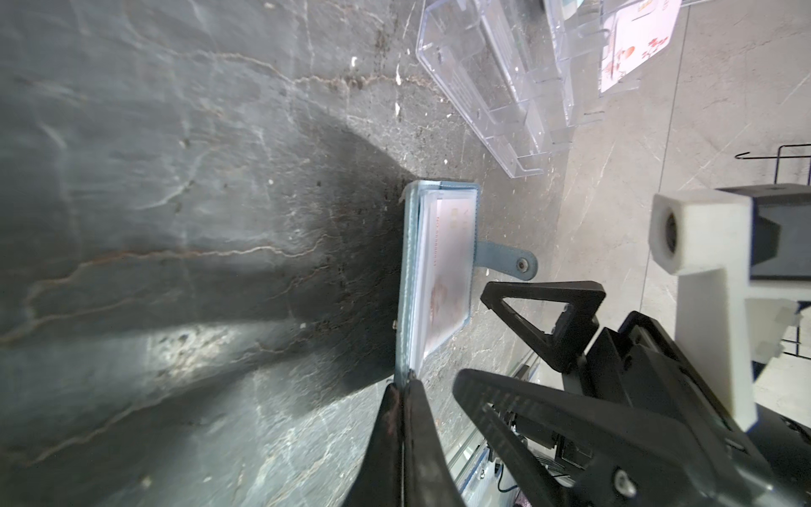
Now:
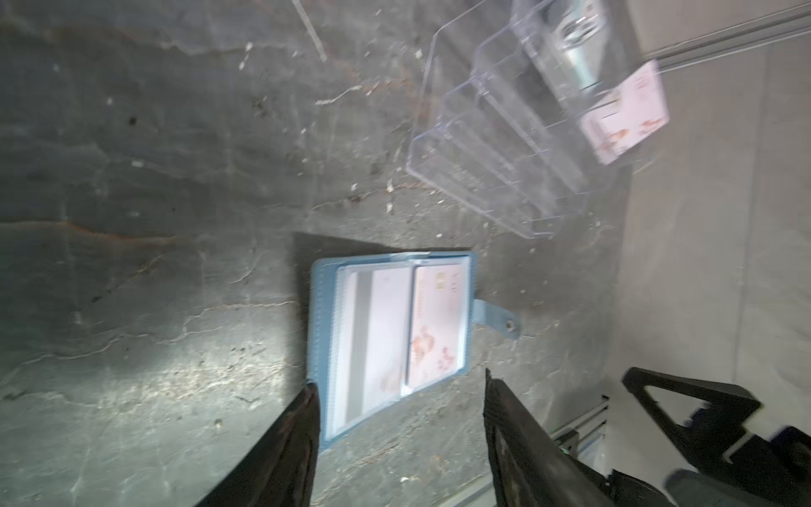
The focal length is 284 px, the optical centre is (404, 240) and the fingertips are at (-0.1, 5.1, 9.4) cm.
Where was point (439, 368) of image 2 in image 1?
[450, 323]
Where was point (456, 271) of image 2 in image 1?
[467, 208]
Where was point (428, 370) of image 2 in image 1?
[442, 326]
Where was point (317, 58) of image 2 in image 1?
out of view
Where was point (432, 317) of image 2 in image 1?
[446, 264]
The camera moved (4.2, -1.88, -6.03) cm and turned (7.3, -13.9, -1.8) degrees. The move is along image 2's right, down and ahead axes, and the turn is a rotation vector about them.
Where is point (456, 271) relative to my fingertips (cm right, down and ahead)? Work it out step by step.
Same point in image 1: (467, 208)
Lens distortion: small
Corrected for the turn = (467, 208) rotated by (-7.3, 13.9, 1.8) degrees = (545, 247)
Shift in x = 545 - 456 = 89 px
Pixels from centre = 545 - 404 = 141 px
Depth = (focal length * move right - pixels from centre * move ahead) / shift = (284 * 4.2 - 141 * (-6.03)) / 89 = (1192.8 - (-850.23)) / 89 = 2043.03 / 89 = 23.0 cm
Right of the camera = (x - centre x) * depth / focal length = (456 - 404) * 23.0 / 284 = 4.2 cm
Down from the camera = (y - centre y) * depth / focal length = (271 - 240) * 23.0 / 284 = 2.5 cm
Offset = (right, down, depth) - fingertips = (4.2, 2.5, 23.0) - (-0.1, 5.1, 9.4) = (4.3, -2.6, 13.6) cm
Would the fingertips close on that exact spot? no
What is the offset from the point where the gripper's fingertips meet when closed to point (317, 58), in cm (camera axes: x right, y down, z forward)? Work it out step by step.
Same point in image 1: out of view, so can't triangulate
Depth ~ 15.8 cm
Right of the camera ~ -4.9 cm
Down from the camera ~ -9.4 cm
Offset = (right, down, depth) - fingertips = (-4.9, -9.4, 15.8) - (-0.1, 5.1, 9.4) = (-4.8, -14.5, 6.4) cm
Would the fingertips close on that exact spot? no
